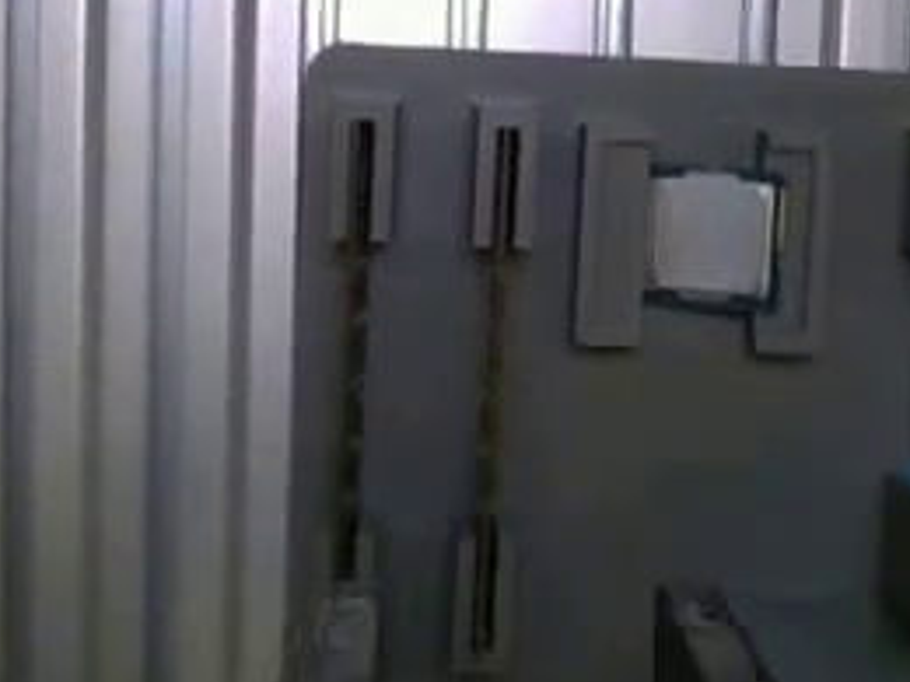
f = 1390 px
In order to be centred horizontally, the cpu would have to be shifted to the left.
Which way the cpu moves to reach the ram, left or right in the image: left.
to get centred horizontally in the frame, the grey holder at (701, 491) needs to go left.
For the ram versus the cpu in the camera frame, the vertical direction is down.
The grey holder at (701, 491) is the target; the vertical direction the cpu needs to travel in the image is down.
